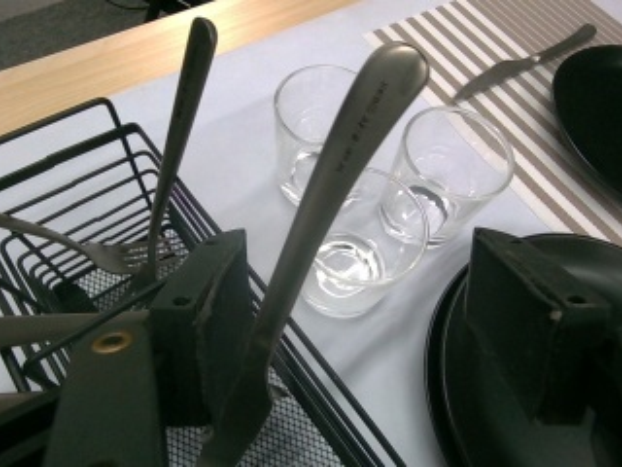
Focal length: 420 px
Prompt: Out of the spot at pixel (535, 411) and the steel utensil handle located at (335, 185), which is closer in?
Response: The spot at pixel (535, 411).

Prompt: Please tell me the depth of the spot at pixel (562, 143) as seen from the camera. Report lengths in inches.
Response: 15.3 in.

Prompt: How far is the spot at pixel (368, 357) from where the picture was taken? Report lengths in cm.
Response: 28.2 cm.

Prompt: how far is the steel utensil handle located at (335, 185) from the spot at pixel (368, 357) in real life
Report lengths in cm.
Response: 18.5 cm.

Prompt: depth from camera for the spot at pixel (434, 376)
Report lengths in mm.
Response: 256 mm.

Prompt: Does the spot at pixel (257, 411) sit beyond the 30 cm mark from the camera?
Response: No.

